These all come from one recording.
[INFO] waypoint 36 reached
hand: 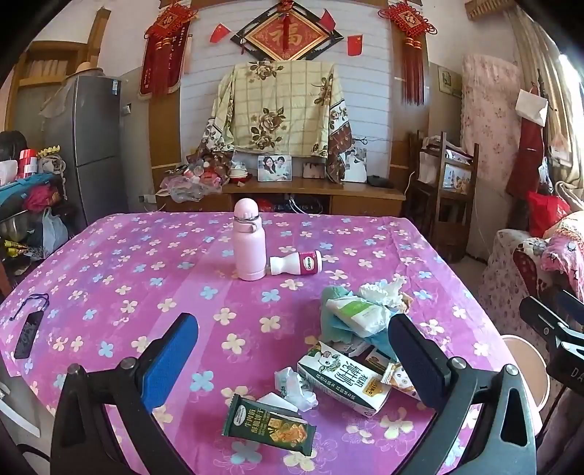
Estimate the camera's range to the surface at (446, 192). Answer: From the viewpoint of this photo, the surface at (446, 192) is 1.247 m away.
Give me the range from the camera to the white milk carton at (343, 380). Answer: The range from the camera to the white milk carton at (343, 380) is 0.231 m.
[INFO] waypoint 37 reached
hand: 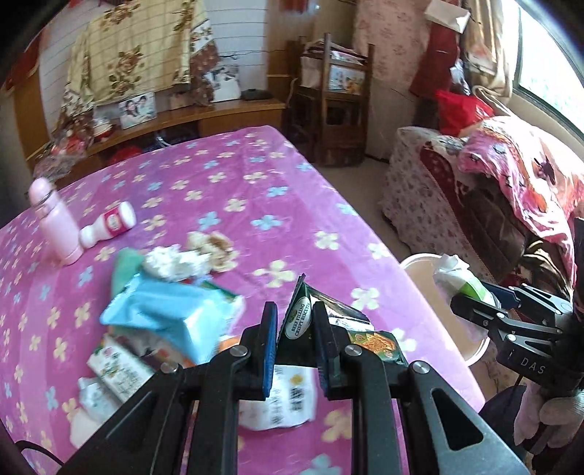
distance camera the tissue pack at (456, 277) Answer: The range from the camera to the tissue pack at (456, 277) is 0.141 m.
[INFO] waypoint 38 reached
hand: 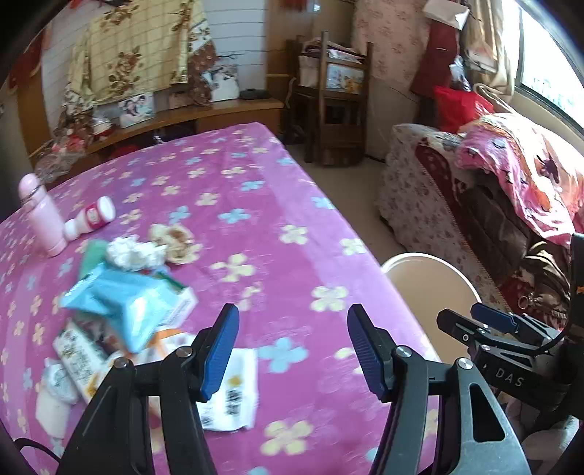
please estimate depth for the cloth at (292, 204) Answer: The camera sees the cloth at (292, 204) at a depth of 0.356 m.
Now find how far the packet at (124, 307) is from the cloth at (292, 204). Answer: The direct distance between the cloth at (292, 204) and the packet at (124, 307) works out to 0.282 m.
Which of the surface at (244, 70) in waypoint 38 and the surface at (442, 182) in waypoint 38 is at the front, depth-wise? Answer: Checking the surface at (244, 70) in waypoint 38 against the surface at (442, 182) in waypoint 38, the one with less depth is the surface at (442, 182) in waypoint 38.
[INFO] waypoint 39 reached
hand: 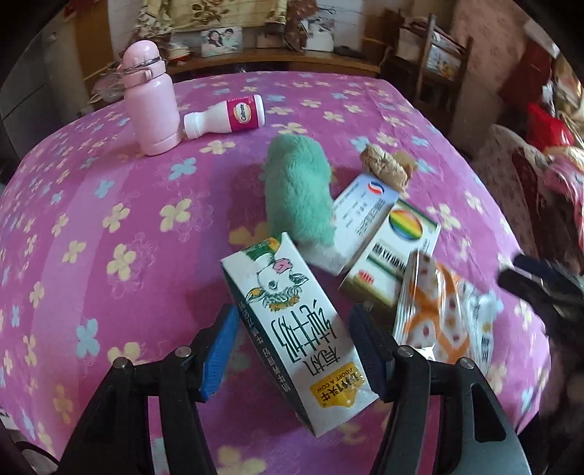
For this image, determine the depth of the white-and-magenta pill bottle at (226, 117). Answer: The depth at the white-and-magenta pill bottle at (226, 117) is 0.247 m.
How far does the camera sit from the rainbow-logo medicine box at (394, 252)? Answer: In camera coordinates, the rainbow-logo medicine box at (394, 252) has a depth of 0.157 m.
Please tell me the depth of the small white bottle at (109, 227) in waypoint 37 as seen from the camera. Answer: The range from the camera to the small white bottle at (109, 227) in waypoint 37 is 0.282 m.
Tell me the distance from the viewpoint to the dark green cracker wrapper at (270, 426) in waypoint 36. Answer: The dark green cracker wrapper at (270, 426) in waypoint 36 appears at a camera distance of 0.172 m.
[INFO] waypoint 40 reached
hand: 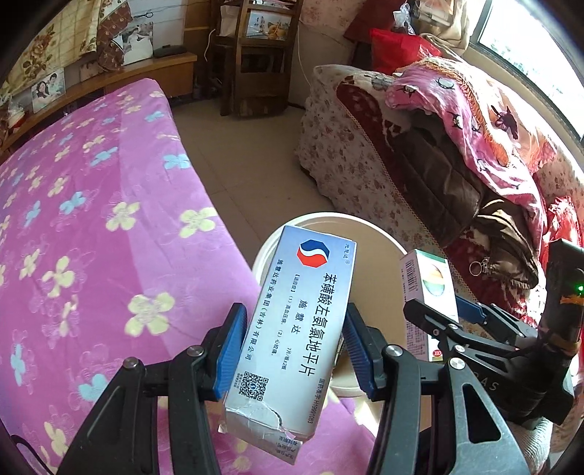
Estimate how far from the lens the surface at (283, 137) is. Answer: The surface at (283, 137) has a depth from the camera of 1.101 m.
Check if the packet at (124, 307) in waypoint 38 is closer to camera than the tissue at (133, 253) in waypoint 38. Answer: Yes.
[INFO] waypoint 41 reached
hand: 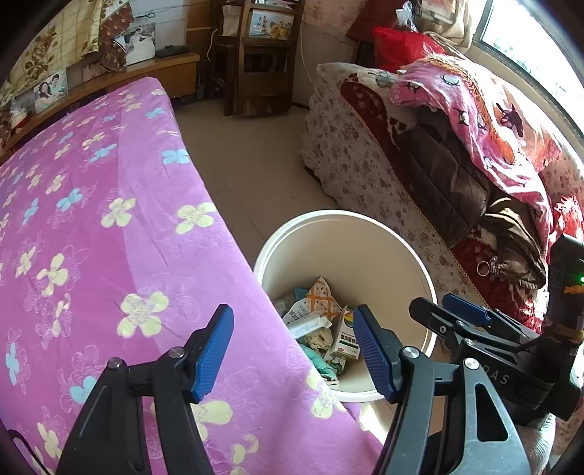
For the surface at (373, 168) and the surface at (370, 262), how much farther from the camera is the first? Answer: The depth of the surface at (373, 168) minus the depth of the surface at (370, 262) comes out to 0.210 m.
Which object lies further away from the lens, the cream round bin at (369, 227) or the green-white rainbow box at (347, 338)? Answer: Measured from the camera, the farther of the cream round bin at (369, 227) and the green-white rainbow box at (347, 338) is the green-white rainbow box.
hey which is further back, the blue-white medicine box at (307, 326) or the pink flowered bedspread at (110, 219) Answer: Between the blue-white medicine box at (307, 326) and the pink flowered bedspread at (110, 219), the object deeper in the scene is the blue-white medicine box.
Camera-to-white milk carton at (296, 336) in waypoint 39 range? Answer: The z-distance from the camera to the white milk carton at (296, 336) in waypoint 39 is 0.109 m.
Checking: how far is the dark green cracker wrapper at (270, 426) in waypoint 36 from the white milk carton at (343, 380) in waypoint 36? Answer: Taking depth into account, the dark green cracker wrapper at (270, 426) in waypoint 36 and the white milk carton at (343, 380) in waypoint 36 are 0.103 m apart.
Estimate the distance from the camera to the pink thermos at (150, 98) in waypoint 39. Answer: Along the camera's viewing axis, the pink thermos at (150, 98) in waypoint 39 is 0.183 m out.
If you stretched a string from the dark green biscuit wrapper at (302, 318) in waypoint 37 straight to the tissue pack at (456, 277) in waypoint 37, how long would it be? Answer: Going straight from the dark green biscuit wrapper at (302, 318) in waypoint 37 to the tissue pack at (456, 277) in waypoint 37 covers 0.128 m.
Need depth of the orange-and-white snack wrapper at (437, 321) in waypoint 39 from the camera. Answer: The orange-and-white snack wrapper at (437, 321) in waypoint 39 is at a depth of 0.112 m.
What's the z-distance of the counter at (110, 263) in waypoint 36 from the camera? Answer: The counter at (110, 263) in waypoint 36 lies at roughly 0.506 m from the camera.
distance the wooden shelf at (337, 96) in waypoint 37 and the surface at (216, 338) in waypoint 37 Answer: In the real scene, the wooden shelf at (337, 96) in waypoint 37 and the surface at (216, 338) in waypoint 37 are separated by 1.461 m, point to point.
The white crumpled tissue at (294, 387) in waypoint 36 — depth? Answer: In camera coordinates, the white crumpled tissue at (294, 387) in waypoint 36 has a depth of 0.219 m.
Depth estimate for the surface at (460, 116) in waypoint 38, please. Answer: The camera's distance to the surface at (460, 116) in waypoint 38 comes out to 0.609 m.
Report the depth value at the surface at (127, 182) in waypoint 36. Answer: By my estimate, the surface at (127, 182) in waypoint 36 is 1.732 m from the camera.
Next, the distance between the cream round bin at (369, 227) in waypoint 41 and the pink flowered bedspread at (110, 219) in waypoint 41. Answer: From the cream round bin at (369, 227) in waypoint 41 to the pink flowered bedspread at (110, 219) in waypoint 41 it is 0.344 m.
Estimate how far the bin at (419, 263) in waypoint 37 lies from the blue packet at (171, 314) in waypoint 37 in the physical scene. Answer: The straight-line distance between the blue packet at (171, 314) in waypoint 37 and the bin at (419, 263) in waypoint 37 is 0.473 m.
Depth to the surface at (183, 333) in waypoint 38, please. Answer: The estimated depth of the surface at (183, 333) in waypoint 38 from the camera is 0.171 m.
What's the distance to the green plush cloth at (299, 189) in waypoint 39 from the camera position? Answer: Seen from the camera, the green plush cloth at (299, 189) in waypoint 39 lies at a depth of 0.158 m.
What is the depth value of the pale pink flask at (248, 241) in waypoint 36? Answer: The depth of the pale pink flask at (248, 241) in waypoint 36 is 0.431 m.
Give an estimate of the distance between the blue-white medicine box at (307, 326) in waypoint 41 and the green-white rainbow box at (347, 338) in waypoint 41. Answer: The real-world distance between the blue-white medicine box at (307, 326) in waypoint 41 and the green-white rainbow box at (347, 338) in waypoint 41 is approximately 0.081 m.
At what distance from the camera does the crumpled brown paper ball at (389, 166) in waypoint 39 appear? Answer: In camera coordinates, the crumpled brown paper ball at (389, 166) in waypoint 39 has a depth of 0.204 m.
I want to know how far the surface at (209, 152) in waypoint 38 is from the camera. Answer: The camera is separated from the surface at (209, 152) in waypoint 38 by 0.500 m.
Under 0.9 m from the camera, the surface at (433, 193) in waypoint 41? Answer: Yes.
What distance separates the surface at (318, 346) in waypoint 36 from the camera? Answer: In camera coordinates, the surface at (318, 346) in waypoint 36 has a depth of 0.281 m.
